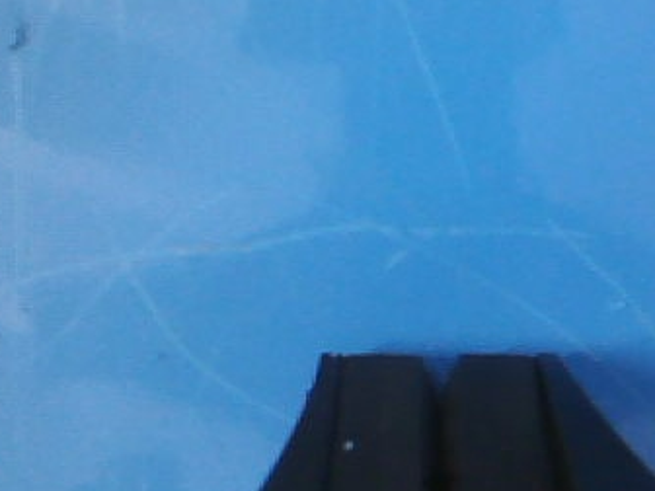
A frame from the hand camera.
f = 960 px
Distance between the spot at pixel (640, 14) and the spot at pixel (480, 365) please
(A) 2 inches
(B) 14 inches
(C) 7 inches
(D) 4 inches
A
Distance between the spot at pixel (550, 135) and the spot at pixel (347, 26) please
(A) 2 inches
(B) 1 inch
B
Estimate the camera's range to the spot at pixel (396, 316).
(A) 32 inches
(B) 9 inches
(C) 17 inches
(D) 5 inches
D
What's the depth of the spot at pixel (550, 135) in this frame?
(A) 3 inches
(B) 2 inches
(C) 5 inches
C
